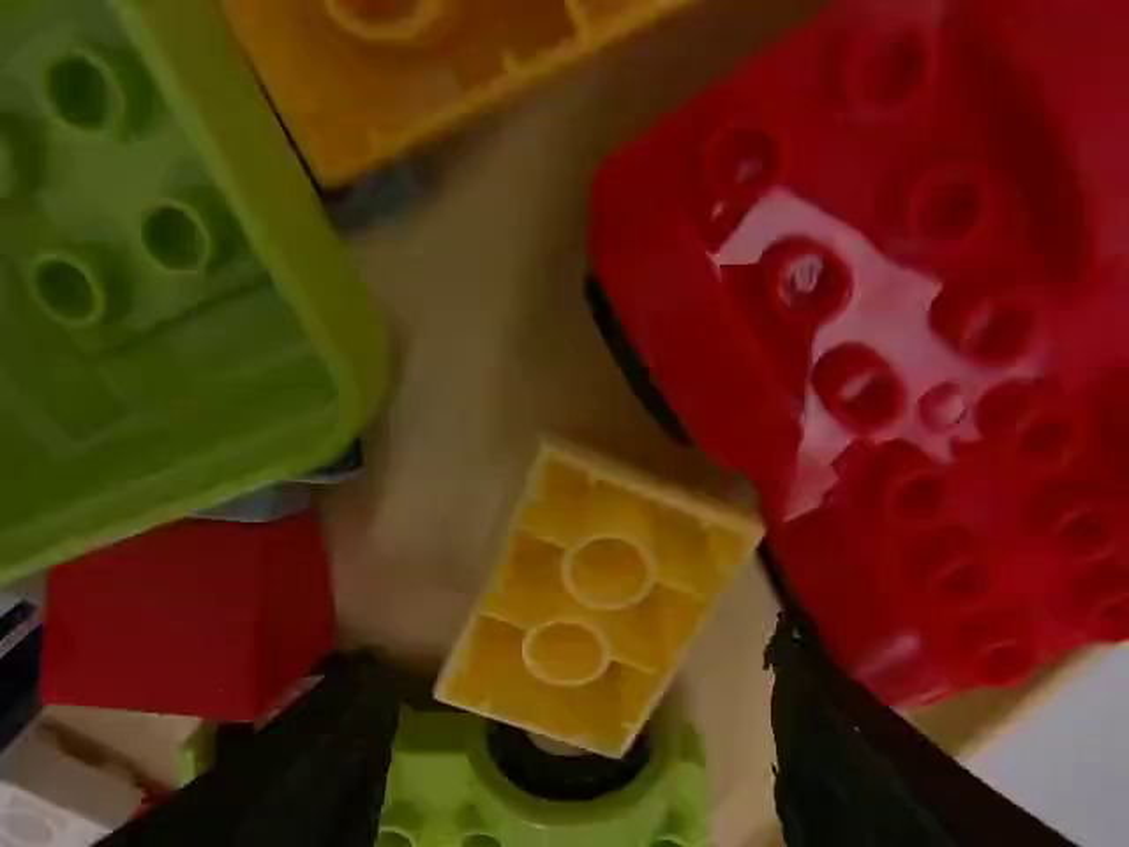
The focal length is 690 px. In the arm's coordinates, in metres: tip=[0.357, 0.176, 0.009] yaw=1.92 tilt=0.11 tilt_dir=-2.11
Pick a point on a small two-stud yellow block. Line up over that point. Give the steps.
Small two-stud yellow block: at (591, 602)
Spot straight below the gripper: (583, 676)
Error right in the picture: about 0.002 m
Error up in the picture: about 0.014 m
Picture right, in the arm's axes = (cos(yaw), sin(yaw)) = (cos(1.92), sin(1.92)) = (-0.342, 0.940)
Picture up, in the arm's axes = (-sin(yaw), cos(yaw)) = (-0.940, -0.342)
Move = error right * picture right + error up * picture up = 0.002 * (-0.342, 0.940) + 0.014 * (-0.940, -0.342) = (-0.014, -0.003) m
New position = tip + move = (0.357, 0.176) + (-0.014, -0.003) = (0.343, 0.173) m
Length of the move = sqrt((-0.014)^2 + (-0.003)^2) = 0.014 m
Lined up before the move (within 0.02 m)? 0.014 < 0.02, so yes
